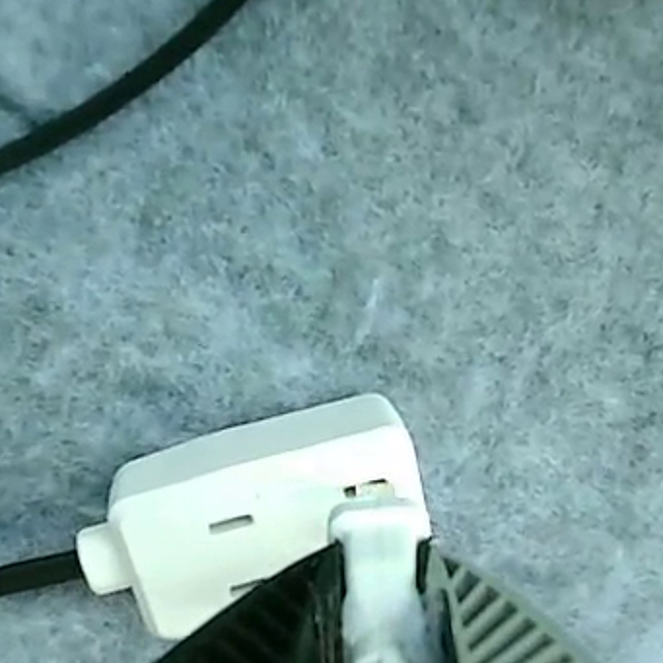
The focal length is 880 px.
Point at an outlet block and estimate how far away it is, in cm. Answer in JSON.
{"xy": [244, 508], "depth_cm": 13.9}
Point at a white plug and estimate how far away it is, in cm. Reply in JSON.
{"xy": [378, 632], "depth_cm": 12.2}
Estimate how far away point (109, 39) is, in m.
0.126
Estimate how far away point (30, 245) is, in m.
0.134
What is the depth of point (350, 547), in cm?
12.9
